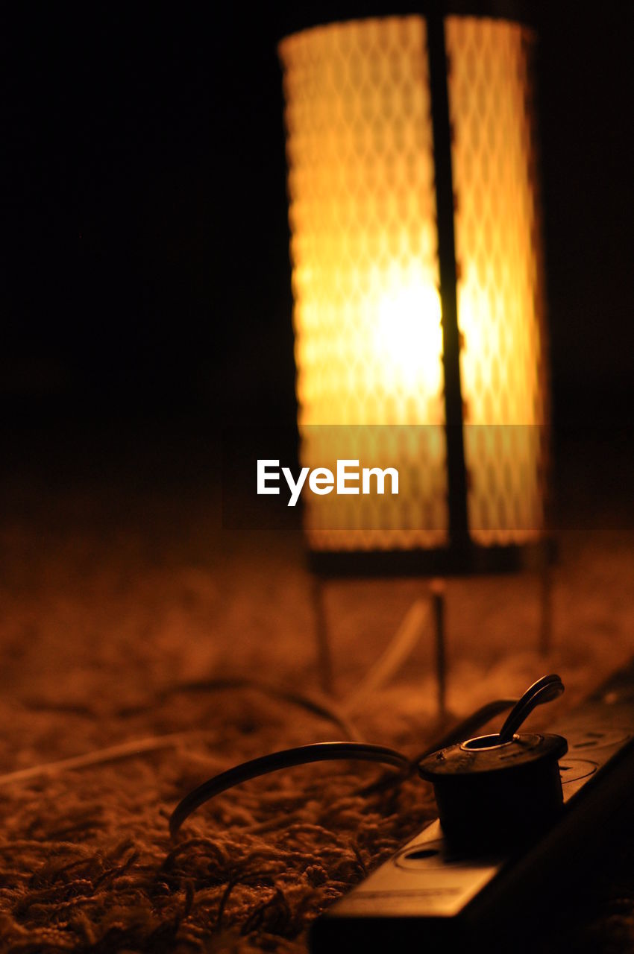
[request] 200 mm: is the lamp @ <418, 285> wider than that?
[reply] No.
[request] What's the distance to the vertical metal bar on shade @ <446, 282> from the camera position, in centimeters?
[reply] 74.6 cm.
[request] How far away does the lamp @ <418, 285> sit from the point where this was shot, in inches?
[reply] 29.7 in.
